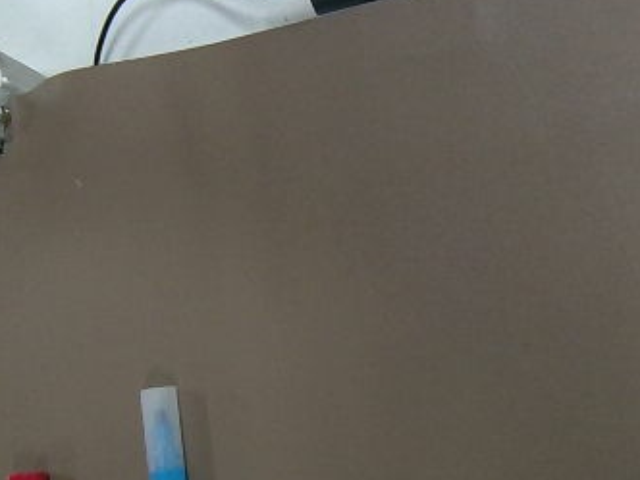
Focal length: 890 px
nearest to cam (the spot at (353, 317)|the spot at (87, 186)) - The spot at (353, 317)
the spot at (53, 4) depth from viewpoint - 0.60 m
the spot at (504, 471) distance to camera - 0.34 m
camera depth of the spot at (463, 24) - 0.39 m
